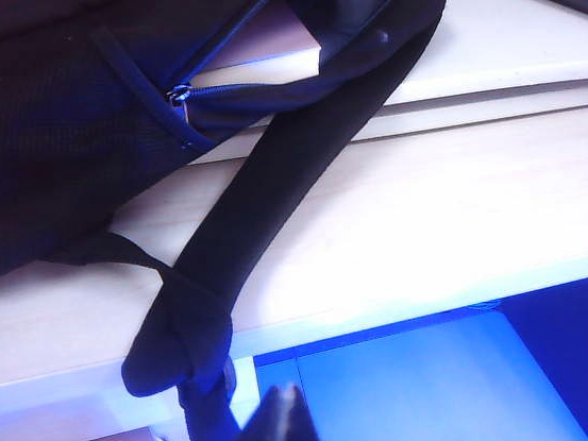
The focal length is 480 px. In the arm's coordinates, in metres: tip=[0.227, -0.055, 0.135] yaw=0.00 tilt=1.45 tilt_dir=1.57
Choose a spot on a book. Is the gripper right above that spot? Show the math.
Book: at (264, 38)
Going straight down, the gripper lands: below the picture
Gap right in the picture: about -0.040 m
Gap up in the picture: about 0.269 m
Picture right, in the arm's axes = (cos(yaw), sin(yaw)) = (cos(0.00), sin(0.00)) = (1.000, 0.000)
Picture up, in the arm's axes = (-sin(yaw), cos(yaw)) = (0.000, 1.000)
Move = gap right * picture right + gap up * picture up = -0.040 * (1.000, 0.000) + 0.269 * (0.000, 1.000) = (-0.040, 0.269) m
Goal = tip + move = (0.227, -0.055) + (-0.040, 0.269) = (0.187, 0.214) m
Length of the move = sqrt((-0.040)^2 + 0.269^2) = 0.272 m
Lined up (within 0.02 m)? 0.272 >= 0.02, so no
